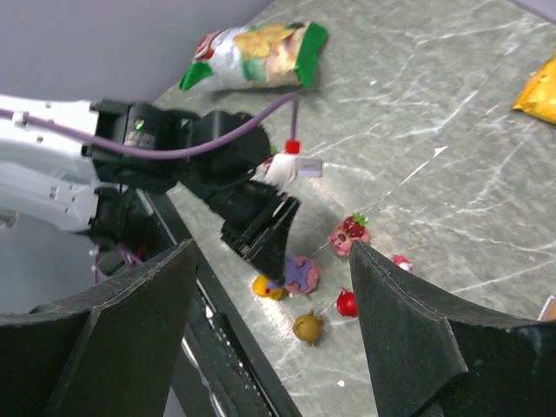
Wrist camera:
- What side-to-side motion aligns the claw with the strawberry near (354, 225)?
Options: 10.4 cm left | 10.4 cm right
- 10.4 cm right
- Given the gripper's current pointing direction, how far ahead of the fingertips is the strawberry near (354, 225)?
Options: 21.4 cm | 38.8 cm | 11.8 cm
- 21.4 cm
